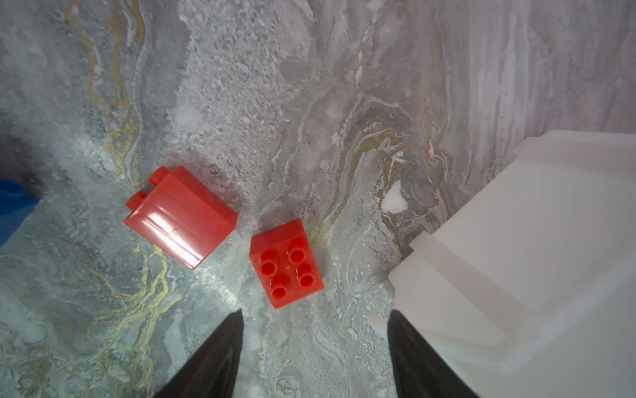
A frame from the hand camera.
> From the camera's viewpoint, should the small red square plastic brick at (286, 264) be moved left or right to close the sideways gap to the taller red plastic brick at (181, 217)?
left
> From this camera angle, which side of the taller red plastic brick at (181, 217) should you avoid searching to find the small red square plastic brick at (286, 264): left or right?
left
